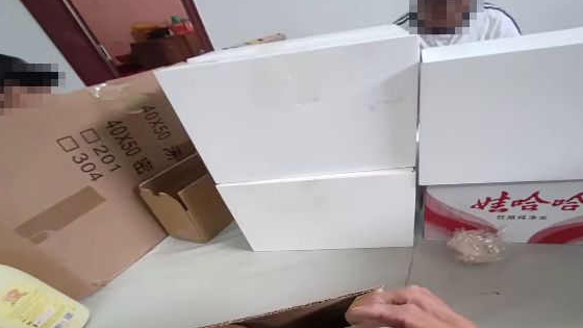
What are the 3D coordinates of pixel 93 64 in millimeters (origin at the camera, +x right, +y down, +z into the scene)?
(-1087, -673, 2277)

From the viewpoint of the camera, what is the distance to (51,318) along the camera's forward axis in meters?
0.531

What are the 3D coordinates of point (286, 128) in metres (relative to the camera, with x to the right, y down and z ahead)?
(-0.005, -0.063, 0.520)

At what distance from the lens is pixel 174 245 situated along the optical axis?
2.618ft

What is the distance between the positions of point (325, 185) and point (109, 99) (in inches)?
17.78

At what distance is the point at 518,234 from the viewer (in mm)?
545

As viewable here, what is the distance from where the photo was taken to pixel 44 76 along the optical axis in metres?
1.411

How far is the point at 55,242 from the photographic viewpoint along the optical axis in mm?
612

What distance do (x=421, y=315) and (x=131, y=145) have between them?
734 mm

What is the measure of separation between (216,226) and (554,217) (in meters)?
0.716

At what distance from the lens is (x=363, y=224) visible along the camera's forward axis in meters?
0.604

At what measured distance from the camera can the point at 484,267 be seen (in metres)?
0.515

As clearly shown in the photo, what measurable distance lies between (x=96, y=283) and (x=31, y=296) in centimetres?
16.2

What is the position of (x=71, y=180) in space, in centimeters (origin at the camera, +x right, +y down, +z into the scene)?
(-39.3, 4.7, 65.5)

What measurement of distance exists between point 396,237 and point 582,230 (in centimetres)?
32.0

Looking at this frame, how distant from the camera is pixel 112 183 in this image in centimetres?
73.1

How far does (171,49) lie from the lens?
6.010m
